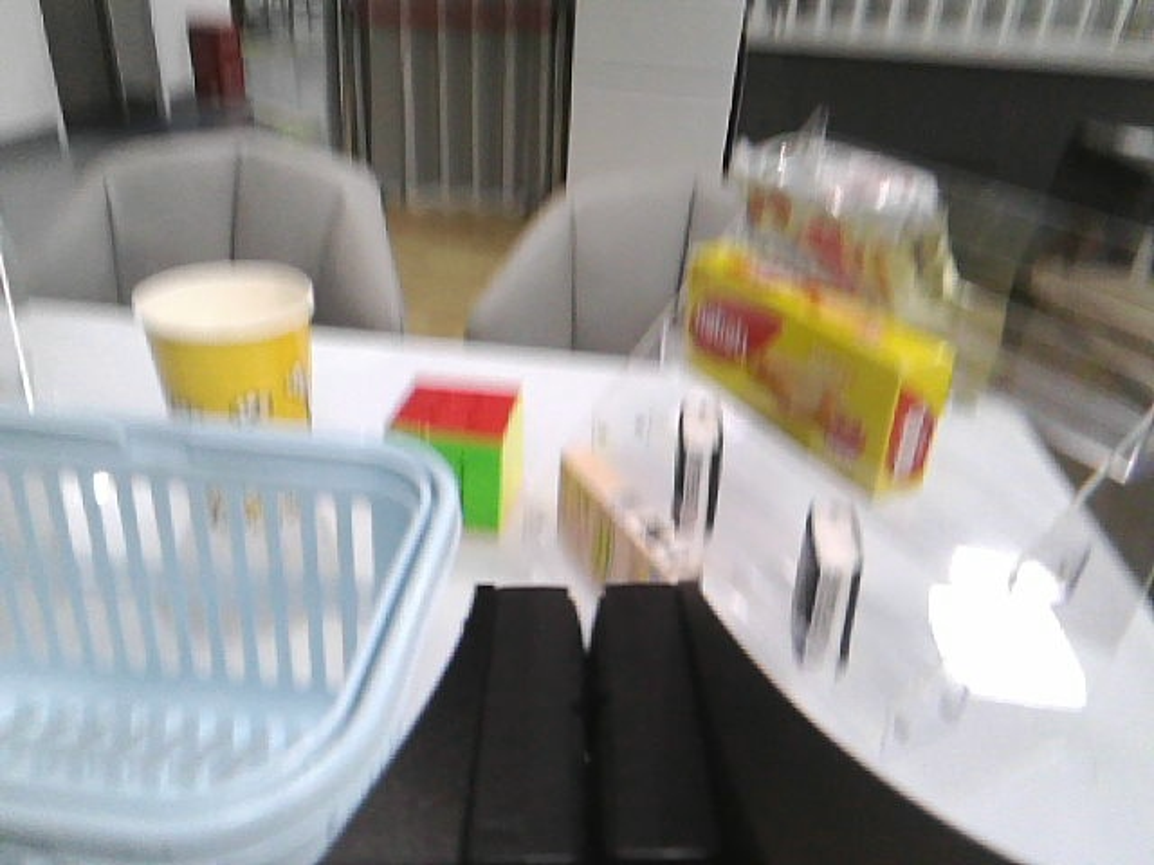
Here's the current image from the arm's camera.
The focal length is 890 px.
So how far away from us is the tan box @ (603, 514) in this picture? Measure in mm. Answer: 585 mm
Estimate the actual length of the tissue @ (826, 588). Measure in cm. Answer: 8.4 cm
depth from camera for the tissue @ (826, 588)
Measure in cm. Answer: 44.4 cm
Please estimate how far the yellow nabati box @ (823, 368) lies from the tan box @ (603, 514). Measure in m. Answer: 0.174 m
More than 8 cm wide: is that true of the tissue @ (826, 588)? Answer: No
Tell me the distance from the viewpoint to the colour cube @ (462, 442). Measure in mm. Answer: 636 mm
